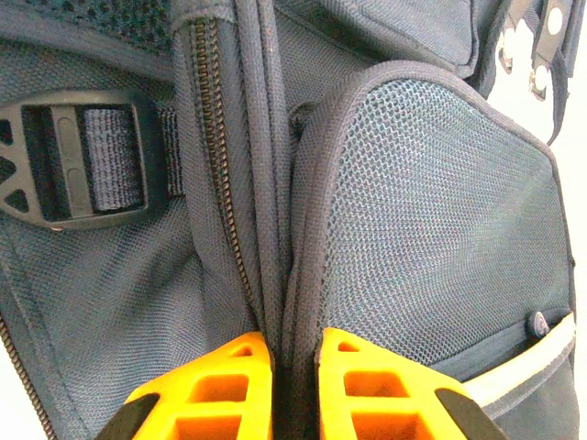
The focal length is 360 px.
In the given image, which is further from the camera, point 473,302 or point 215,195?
point 473,302

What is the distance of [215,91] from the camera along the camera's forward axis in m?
0.08

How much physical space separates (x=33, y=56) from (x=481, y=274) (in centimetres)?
16.6

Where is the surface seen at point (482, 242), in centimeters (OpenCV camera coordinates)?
(7.8, 1.0, 14.3)

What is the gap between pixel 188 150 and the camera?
0.08 meters

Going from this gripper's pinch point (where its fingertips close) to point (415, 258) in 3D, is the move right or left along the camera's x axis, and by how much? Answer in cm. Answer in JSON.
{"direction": "right", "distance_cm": 3.7}

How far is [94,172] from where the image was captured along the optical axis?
9.1 centimetres

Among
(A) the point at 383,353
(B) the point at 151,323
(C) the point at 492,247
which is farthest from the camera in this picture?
(C) the point at 492,247

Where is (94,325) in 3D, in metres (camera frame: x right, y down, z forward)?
(-0.056, 0.031, 0.102)

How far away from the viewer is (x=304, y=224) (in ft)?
0.26

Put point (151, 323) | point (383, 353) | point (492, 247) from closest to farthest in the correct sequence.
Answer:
point (383, 353)
point (151, 323)
point (492, 247)

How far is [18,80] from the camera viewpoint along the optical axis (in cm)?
8.7

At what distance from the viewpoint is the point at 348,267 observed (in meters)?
0.09

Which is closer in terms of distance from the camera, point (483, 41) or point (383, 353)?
point (383, 353)

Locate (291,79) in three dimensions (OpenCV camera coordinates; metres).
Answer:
(0.000, -0.044, 0.114)

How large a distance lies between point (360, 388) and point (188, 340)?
6.5 cm

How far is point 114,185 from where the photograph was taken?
9.4 centimetres

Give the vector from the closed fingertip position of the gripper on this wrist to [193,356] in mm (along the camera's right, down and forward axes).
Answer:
(-32, 11, 23)

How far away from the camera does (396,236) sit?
10.1cm

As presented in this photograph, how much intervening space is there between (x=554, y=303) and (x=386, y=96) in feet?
0.58

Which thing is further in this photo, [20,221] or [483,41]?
[483,41]

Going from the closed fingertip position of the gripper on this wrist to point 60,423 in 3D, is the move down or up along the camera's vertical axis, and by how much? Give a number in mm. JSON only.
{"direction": "down", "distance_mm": 23}

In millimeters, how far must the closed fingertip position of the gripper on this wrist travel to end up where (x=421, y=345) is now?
46

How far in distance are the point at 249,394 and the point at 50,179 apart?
0.07 meters

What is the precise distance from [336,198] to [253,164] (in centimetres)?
2.1

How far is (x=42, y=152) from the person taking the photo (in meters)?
0.09

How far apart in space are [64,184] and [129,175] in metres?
0.02
